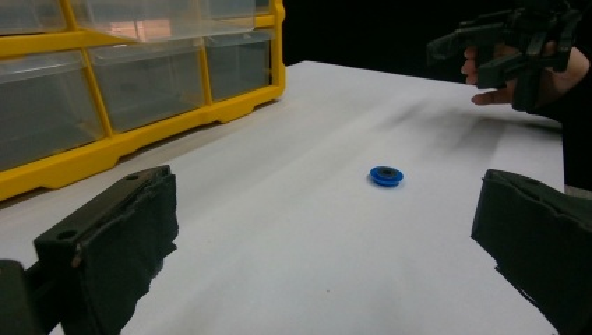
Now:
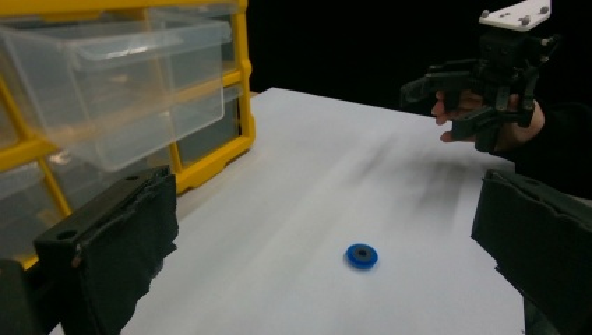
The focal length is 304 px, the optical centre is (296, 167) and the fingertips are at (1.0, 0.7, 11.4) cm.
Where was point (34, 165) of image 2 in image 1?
[75, 52]
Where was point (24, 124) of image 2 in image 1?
[72, 15]
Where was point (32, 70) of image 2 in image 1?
out of view
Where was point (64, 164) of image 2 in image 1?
[105, 60]
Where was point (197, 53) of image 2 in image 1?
out of view
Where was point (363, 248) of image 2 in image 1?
[388, 169]
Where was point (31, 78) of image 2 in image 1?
out of view
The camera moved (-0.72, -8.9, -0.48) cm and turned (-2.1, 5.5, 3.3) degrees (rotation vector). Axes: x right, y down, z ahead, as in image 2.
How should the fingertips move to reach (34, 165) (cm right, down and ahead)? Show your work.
Same point in image 1: (75, 52)
Lens distortion: small
Without the rotation = (75, 52) rotated by (2.1, -5.5, -3.3) degrees = (16, 44)
Disparity in y = 44 − 165 = -121 px
Pixels from centre = 44 − 167 = -123 px
Depth = (focal length × move down − pixels from centre × move ahead) / disparity = (304 × (-8.9) − (-123) × (-0.48)) / (-121) = (-2705.6 − 59.04) / (-121) = -2764.64 / (-121) = 22.8 cm
Right of the camera ≈ -19.9 cm
Down from the camera ≈ -0.2 cm
From the fingertips = (right, down, depth) − fingertips = (-19.9, -0.2, 22.8) − (1.0, 0.7, 11.4) = (-20.9, -0.9, 11.4) cm
If I closed now, would that point be between the fingertips? no
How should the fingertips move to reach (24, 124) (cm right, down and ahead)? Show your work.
Same point in image 1: (72, 15)
Lens distortion: small
Without the rotation = (72, 15) rotated by (2.1, -5.5, -3.3) degrees = (8, 3)
Disparity in y = 3 − 124 = -121 px
Pixels from centre = 3 − 167 = -164 px
Depth = (focal length × move down − pixels from centre × move ahead) / disparity = (304 × (-8.9) − (-164) × (-0.48)) / (-121) = (-2705.6 − 78.72) / (-121) = -2784.32 / (-121) = 23.0 cm
Right of the camera ≈ -20.8 cm
Down from the camera ≈ -3.3 cm
From the fingertips = (right, down, depth) − fingertips = (-20.8, -3.3, 23.0) − (1.0, 0.7, 11.4) = (-21.8, -4.0, 11.6) cm
If I closed now, would that point be between the fingertips? no
